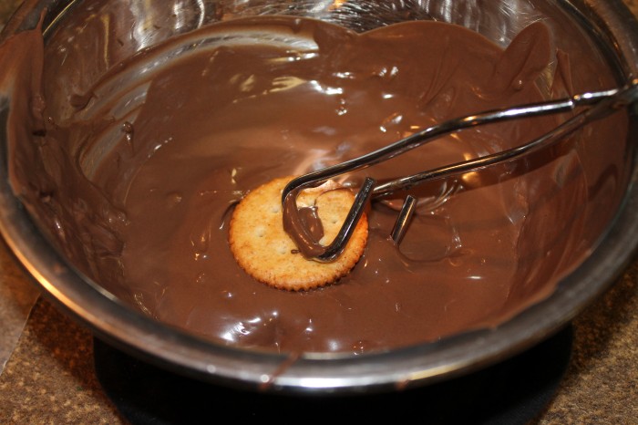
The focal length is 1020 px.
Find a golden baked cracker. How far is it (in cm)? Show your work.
Location: (280, 248)
Edges: (229, 235), (365, 239)
Apparent size = √((365 - 229)² + (239 - 235)²) = 136 px
Actual size ≈ 4.6 cm
Distance from the camera = focal length · actual size / apparent size = 1020 · 4.6 / 136 = 34.5 cm
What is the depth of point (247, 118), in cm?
38.4
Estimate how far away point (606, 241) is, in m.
0.276
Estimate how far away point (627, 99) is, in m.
0.297
